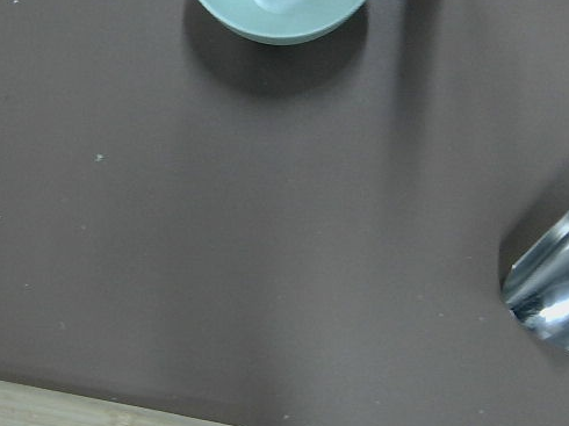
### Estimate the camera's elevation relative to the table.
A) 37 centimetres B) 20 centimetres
A

